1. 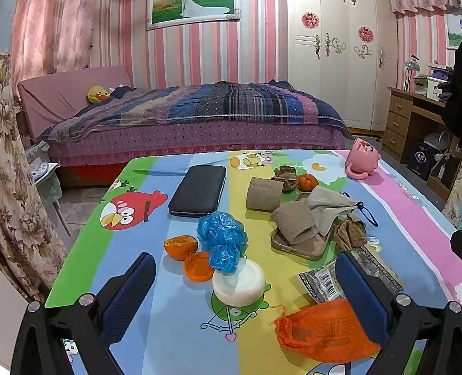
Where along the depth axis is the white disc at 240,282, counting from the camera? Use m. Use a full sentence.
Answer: Along the camera's viewing axis, the white disc at 240,282 is 0.22 m out.
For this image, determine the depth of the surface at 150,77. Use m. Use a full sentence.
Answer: Looking through the camera, the surface at 150,77 is about 2.78 m away.
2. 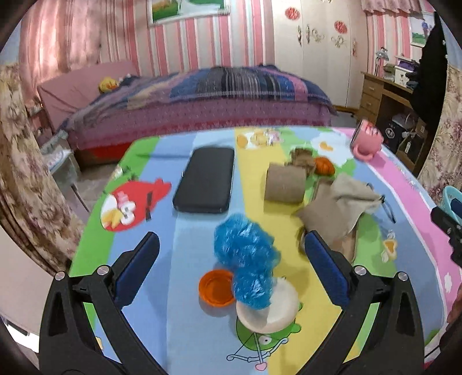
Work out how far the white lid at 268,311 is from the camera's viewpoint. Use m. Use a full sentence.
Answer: The camera sees the white lid at 268,311 at a depth of 0.13 m.
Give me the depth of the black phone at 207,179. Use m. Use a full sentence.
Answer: The camera depth at the black phone at 207,179 is 0.27 m.
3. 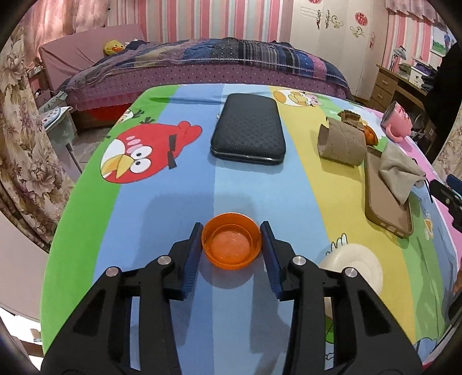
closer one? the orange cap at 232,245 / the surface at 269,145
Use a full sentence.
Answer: Of the orange cap at 232,245 and the surface at 269,145, the one in front from the camera's view is the orange cap at 232,245.
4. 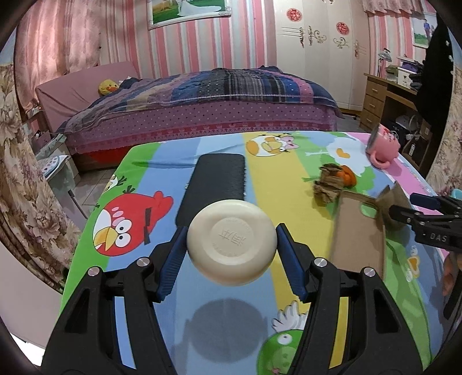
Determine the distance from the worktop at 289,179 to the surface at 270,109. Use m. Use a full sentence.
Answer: Between the worktop at 289,179 and the surface at 270,109, the distance is 0.81 m.
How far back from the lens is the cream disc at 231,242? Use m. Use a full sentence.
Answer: The estimated depth of the cream disc at 231,242 from the camera is 0.10 m.
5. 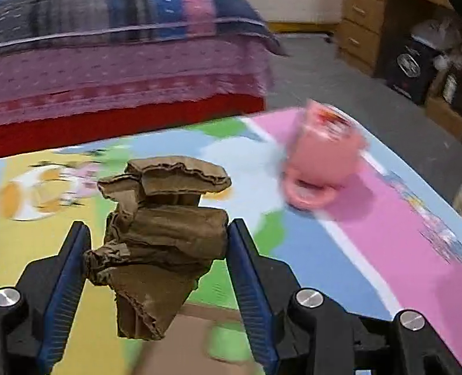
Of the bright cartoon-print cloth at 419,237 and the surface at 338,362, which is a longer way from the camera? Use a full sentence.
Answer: Of the bright cartoon-print cloth at 419,237 and the surface at 338,362, the more distant from the viewpoint is the bright cartoon-print cloth at 419,237.
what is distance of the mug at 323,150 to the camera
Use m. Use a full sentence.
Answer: The mug at 323,150 lies at roughly 0.32 m from the camera.
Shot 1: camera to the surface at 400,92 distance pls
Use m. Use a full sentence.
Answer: The surface at 400,92 has a depth from the camera of 1.53 m.
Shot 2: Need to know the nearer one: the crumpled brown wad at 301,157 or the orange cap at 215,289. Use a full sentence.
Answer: Looking at the crumpled brown wad at 301,157 and the orange cap at 215,289, the camera sits closer to the orange cap.
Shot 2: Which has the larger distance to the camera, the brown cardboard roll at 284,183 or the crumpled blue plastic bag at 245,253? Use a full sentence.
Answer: When the brown cardboard roll at 284,183 and the crumpled blue plastic bag at 245,253 are compared by camera distance, the farther is the brown cardboard roll.
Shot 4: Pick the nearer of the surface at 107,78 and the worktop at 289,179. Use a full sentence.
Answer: The surface at 107,78 and the worktop at 289,179 differ in depth, and the closer of them is the worktop at 289,179.
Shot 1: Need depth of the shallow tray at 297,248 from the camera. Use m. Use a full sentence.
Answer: Along the camera's viewing axis, the shallow tray at 297,248 is 0.27 m out.
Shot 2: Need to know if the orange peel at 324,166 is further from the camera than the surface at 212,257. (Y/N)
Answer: Y.
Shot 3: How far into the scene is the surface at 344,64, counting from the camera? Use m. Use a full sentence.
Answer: The estimated depth of the surface at 344,64 from the camera is 1.70 m.
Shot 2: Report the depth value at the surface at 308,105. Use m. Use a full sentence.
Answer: The z-distance from the camera to the surface at 308,105 is 0.95 m.
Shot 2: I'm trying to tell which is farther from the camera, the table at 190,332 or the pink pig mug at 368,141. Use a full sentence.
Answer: Of the table at 190,332 and the pink pig mug at 368,141, the one sitting further away is the pink pig mug.
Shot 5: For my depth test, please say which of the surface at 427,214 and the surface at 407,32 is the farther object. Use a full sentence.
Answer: Comparing the surface at 427,214 with the surface at 407,32, the object at greater depth is the surface at 407,32.
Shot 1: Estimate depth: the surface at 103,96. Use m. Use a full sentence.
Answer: The z-distance from the camera to the surface at 103,96 is 1.93 m.
